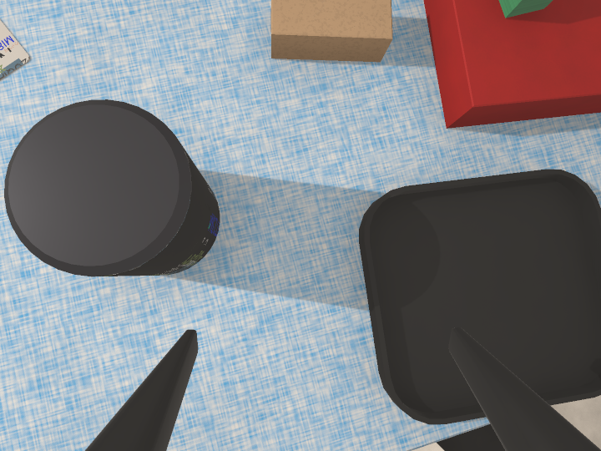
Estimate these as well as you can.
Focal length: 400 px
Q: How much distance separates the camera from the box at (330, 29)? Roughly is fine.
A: 26 cm
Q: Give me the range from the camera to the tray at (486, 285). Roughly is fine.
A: 28 cm
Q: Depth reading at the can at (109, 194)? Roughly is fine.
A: 16 cm
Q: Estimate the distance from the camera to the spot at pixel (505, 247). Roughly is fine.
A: 28 cm
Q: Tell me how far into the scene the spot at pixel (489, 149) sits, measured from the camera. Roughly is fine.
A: 29 cm
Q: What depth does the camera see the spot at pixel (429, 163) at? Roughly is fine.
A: 29 cm
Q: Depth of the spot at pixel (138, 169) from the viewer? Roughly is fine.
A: 16 cm
